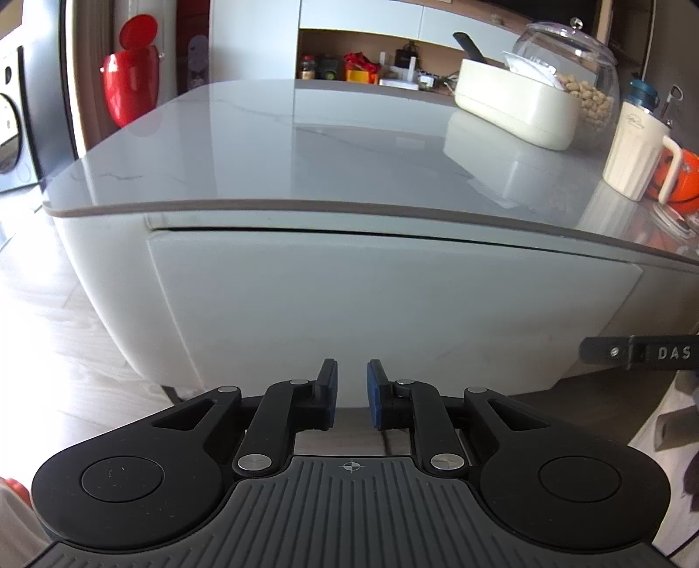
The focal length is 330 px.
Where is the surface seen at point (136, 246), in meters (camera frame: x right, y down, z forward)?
(-0.163, -0.030, 0.206)

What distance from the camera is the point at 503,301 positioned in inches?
10.32

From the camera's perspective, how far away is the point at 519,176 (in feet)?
0.986

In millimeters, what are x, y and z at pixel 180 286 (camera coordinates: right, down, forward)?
(-137, 1, 234)

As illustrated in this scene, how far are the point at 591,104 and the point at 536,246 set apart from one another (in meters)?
0.480

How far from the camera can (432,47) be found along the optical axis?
1.489 m

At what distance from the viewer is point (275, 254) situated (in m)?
0.220

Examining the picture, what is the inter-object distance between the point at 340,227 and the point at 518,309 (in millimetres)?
180

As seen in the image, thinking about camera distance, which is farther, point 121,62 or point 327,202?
point 121,62

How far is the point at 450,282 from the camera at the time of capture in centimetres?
24.4

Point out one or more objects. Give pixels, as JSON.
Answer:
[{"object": "grey glossy tabletop", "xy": [306, 144]}]

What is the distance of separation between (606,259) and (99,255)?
44.9 centimetres

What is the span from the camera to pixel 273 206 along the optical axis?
7.82 inches

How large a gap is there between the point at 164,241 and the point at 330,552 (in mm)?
225

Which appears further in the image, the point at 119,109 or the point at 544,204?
the point at 119,109

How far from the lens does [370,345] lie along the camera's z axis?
28.7cm

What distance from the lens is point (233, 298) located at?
24.5cm

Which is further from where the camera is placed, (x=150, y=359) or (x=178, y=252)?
(x=150, y=359)
